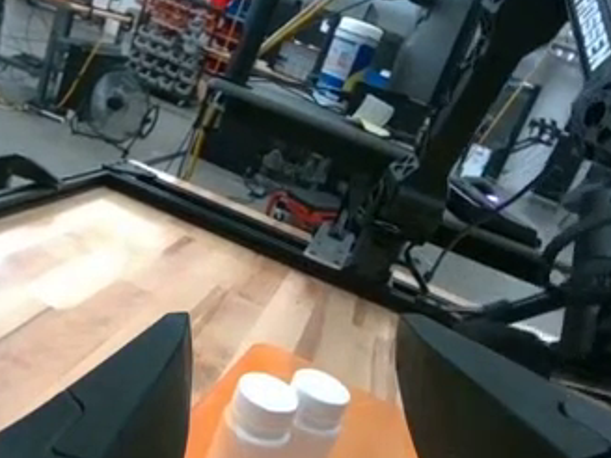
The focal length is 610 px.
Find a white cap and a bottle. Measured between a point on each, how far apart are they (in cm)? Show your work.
White cap: pixel (321, 390), depth ≈ 35.6 cm
Bottle: pixel (250, 440), depth ≈ 32.3 cm
Offset in the image plane ≈ 4.6 cm
Depth offset = 35.6 − 32.3 = 3.3 cm
Distance = √(offset in the image plane² + depth offset²) = √(4.6² + 3.3²) = 5.7 cm
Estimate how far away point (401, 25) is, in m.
1.361
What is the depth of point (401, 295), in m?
0.732
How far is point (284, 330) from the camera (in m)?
0.582
